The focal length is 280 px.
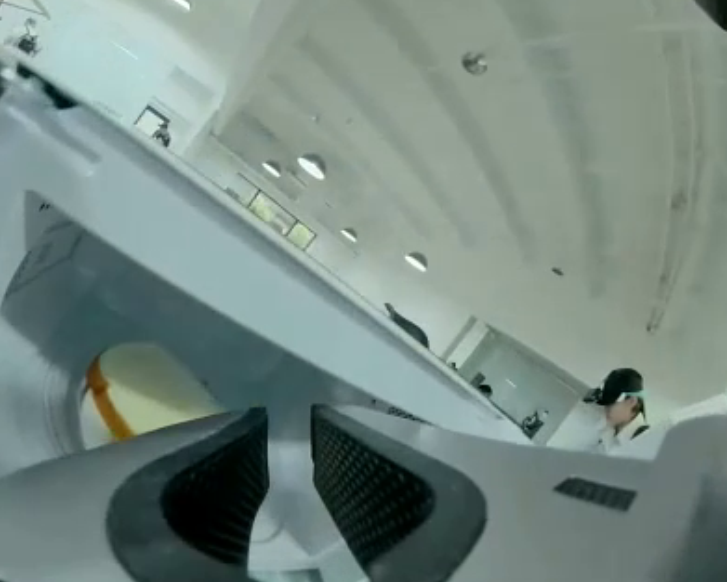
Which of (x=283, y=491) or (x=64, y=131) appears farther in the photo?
(x=283, y=491)

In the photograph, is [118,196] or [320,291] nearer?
[118,196]

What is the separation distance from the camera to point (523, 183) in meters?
3.299

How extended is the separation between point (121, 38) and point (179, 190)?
202.17 inches

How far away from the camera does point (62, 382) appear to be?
5.34 inches

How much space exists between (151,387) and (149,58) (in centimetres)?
507.9

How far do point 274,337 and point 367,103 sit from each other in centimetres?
414.3

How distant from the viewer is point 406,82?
2.866 m

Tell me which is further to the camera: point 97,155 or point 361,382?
point 361,382

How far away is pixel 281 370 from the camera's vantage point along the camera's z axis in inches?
14.96

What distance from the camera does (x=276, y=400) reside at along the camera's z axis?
1.164ft

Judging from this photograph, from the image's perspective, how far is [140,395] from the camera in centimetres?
16.8

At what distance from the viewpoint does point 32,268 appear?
4.32 inches

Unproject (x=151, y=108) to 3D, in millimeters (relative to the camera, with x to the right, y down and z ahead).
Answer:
(-3153, -2937, 3060)

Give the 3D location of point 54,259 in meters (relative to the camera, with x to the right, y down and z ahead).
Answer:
(-0.250, -0.024, 0.142)

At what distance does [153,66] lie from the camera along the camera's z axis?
265.4 centimetres

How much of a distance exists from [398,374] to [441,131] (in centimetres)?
385.5

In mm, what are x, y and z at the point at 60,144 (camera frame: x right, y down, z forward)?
(-78, -40, 41)

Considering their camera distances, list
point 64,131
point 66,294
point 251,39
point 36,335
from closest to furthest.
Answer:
point 64,131 < point 36,335 < point 66,294 < point 251,39

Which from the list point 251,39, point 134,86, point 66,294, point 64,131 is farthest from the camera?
point 134,86

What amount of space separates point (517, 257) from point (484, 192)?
1354mm

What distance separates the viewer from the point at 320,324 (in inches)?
4.14

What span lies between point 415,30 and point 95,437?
344.0 centimetres
